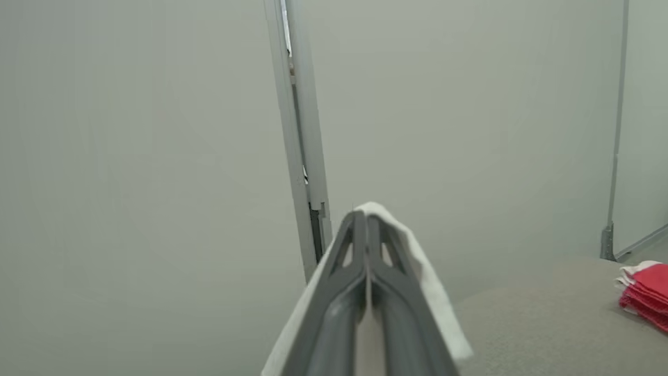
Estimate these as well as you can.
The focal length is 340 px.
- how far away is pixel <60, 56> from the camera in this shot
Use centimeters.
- about 54 cm
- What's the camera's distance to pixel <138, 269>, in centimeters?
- about 62 cm
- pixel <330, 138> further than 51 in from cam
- no
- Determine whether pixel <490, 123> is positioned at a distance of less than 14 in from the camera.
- no
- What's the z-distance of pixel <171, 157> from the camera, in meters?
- about 0.62 m
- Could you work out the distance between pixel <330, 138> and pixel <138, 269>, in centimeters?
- about 42 cm
